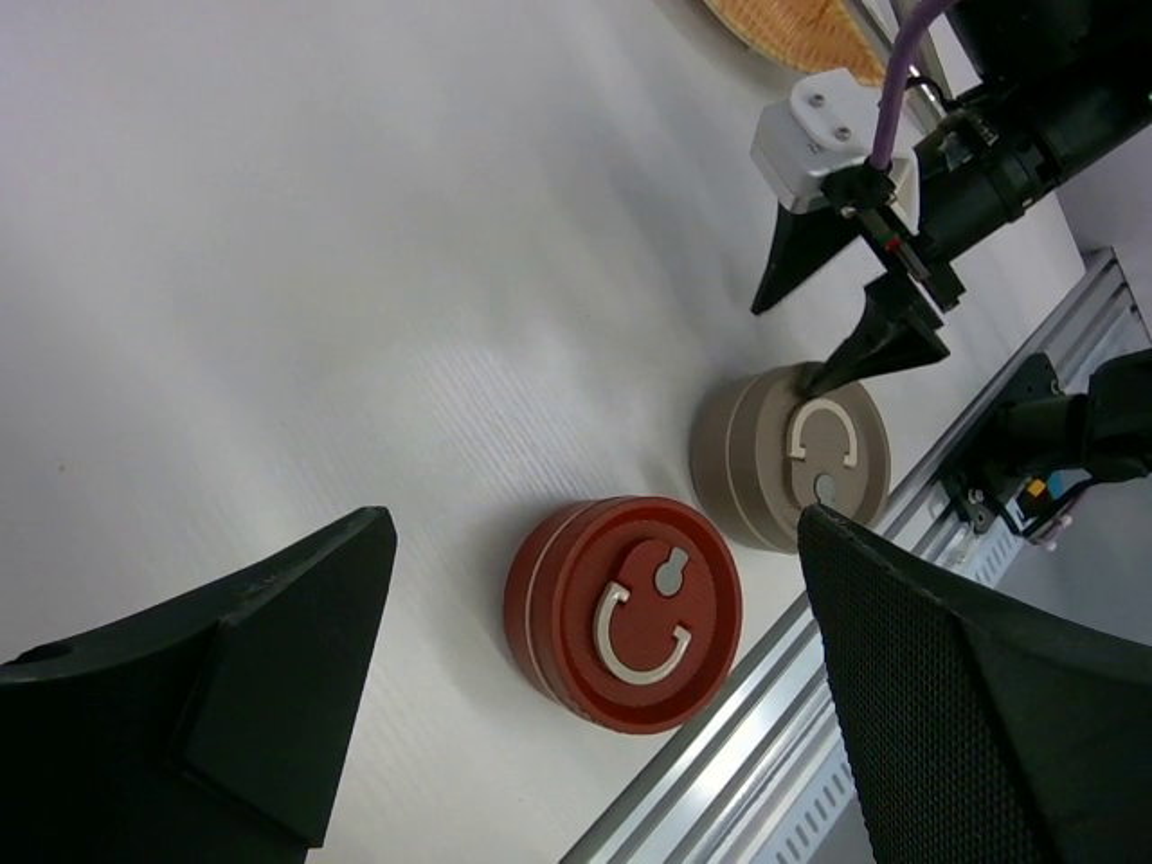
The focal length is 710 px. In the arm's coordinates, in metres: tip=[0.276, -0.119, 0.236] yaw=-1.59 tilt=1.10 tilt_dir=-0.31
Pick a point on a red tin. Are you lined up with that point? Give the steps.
Red tin: pixel (621, 612)
Going straight down, the gripper lands at: (373, 535)
Offset right in the image ≈ 0.107 m
Offset up in the image ≈ -0.037 m
Image right, in the arm's axes = (cos(yaw), sin(yaw)) = (cos(-1.59), sin(-1.59)) = (-0.019, -1.000)
Image up, in the arm's axes = (-sin(yaw), cos(yaw)) = (1.000, -0.019)
Move = offset right × image right + offset up × image up = 0.107 × (-0.019, -1.000) + (-0.037) × (1.000, -0.019) = (-0.039, -0.106) m
Goal = tip + move = (0.276, -0.119) + (-0.039, -0.106) = (0.237, -0.225) m
Distance to move = √((-0.039)² + (-0.106)²) = 0.113 m
Lined up (within 0.02 m)? 0.113 ≥ 0.02, so no
